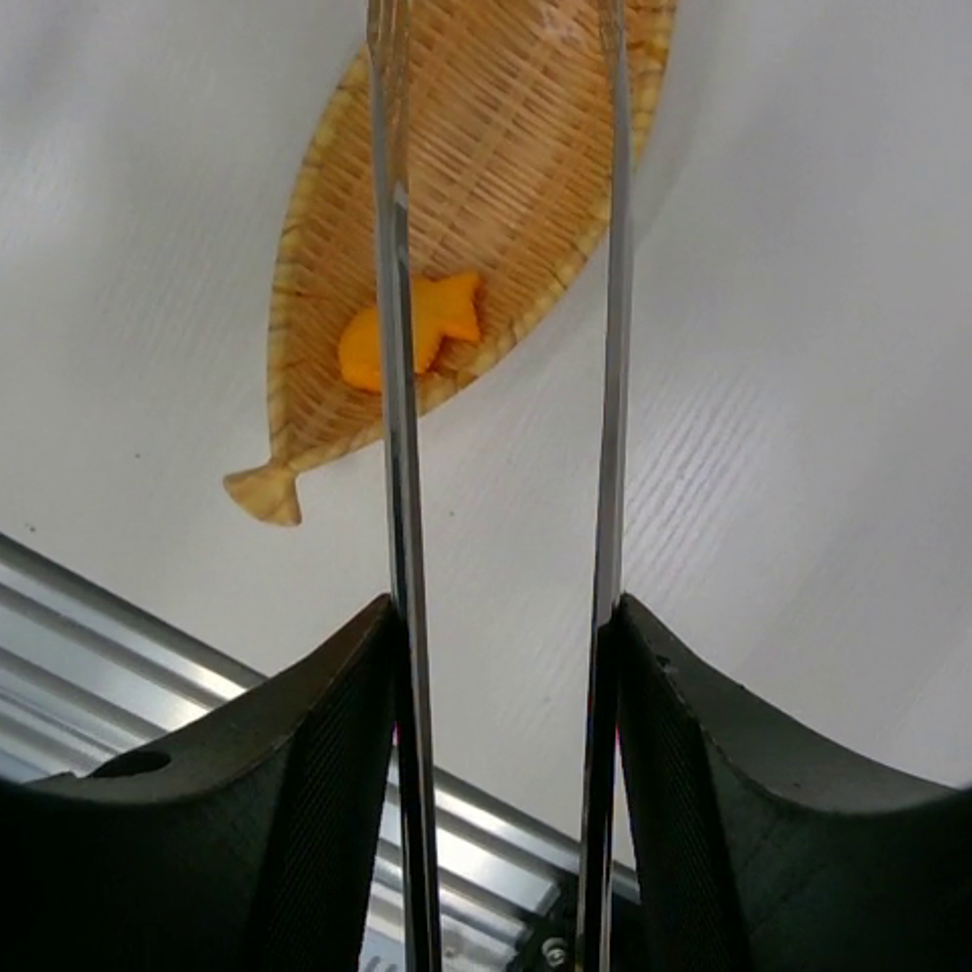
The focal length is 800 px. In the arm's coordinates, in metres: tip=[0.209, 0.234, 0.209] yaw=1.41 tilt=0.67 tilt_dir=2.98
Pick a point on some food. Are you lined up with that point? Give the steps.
Food: at (444, 312)
Going straight down, the gripper lands at: (508, 445)
Gap right in the image ≈ -0.024 m
Gap up in the image ≈ 0.056 m
Image right, in the arm's axes = (cos(yaw), sin(yaw)) = (cos(1.41), sin(1.41)) = (0.160, 0.987)
Image up, in the arm's axes = (-sin(yaw), cos(yaw)) = (-0.987, 0.160)
Move = gap right × image right + gap up × image up = -0.024 × (0.160, 0.987) + 0.056 × (-0.987, 0.160) = (-0.059, -0.015) m
New position = tip + move = (0.209, 0.234) + (-0.059, -0.015) = (0.150, 0.219) m
Distance to move = √((-0.059)² + (-0.015)²) = 0.061 m
Lined up (within 0.02 m)? 0.061 ≥ 0.02, so no
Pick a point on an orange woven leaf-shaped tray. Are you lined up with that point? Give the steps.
Orange woven leaf-shaped tray: at (511, 112)
Going straight down, the gripper lands at: (508, 445)
Gap right in the image ≈ 0.001 m
Gap up in the image ≈ 0.131 m
Image right, in the arm's axes = (cos(yaw), sin(yaw)) = (cos(1.41), sin(1.41)) = (0.160, 0.987)
Image up, in the arm's axes = (-sin(yaw), cos(yaw)) = (-0.987, 0.160)
Move = gap right × image right + gap up × image up = 0.001 × (0.160, 0.987) + 0.131 × (-0.987, 0.160) = (-0.129, 0.022) m
New position = tip + move = (0.209, 0.234) + (-0.129, 0.022) = (0.080, 0.256) m
Distance to move = √((-0.129)² + 0.022²) = 0.131 m
Lined up (within 0.02 m)? 0.131 ≥ 0.02, so no
